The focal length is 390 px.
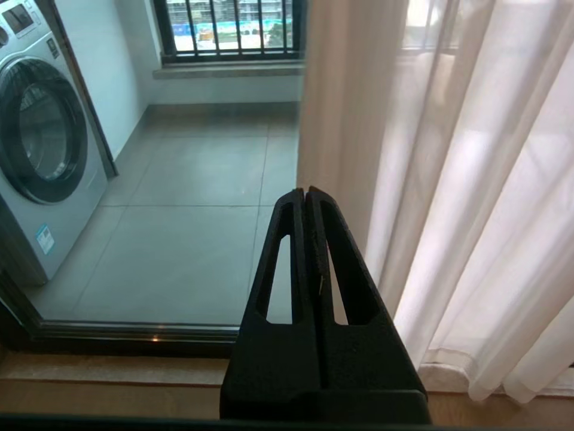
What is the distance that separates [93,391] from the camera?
91.1 centimetres

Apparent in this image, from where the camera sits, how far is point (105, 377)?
940 mm

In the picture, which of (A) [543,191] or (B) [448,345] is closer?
(A) [543,191]

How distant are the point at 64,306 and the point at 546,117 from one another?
3.957ft

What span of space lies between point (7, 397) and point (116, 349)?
0.26 metres

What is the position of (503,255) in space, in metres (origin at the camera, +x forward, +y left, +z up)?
(0.724, -0.404, -0.076)

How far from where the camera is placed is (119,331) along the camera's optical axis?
1006 mm

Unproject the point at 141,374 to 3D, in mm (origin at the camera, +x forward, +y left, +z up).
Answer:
(950, 371, -404)

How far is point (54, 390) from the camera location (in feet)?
2.99

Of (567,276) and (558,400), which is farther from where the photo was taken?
(558,400)

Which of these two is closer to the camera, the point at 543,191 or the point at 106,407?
the point at 543,191

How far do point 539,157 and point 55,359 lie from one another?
1163mm

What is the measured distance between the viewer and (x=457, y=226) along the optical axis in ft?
2.12

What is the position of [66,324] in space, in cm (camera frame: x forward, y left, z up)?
(101.5, 60.3, -29.9)

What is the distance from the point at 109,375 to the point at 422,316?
2.527 ft

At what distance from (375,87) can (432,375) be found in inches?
30.17

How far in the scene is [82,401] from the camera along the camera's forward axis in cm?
89.1

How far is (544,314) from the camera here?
71.6 centimetres

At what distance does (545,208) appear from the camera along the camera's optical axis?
2.111ft

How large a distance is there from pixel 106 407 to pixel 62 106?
84.6 centimetres

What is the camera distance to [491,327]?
831mm
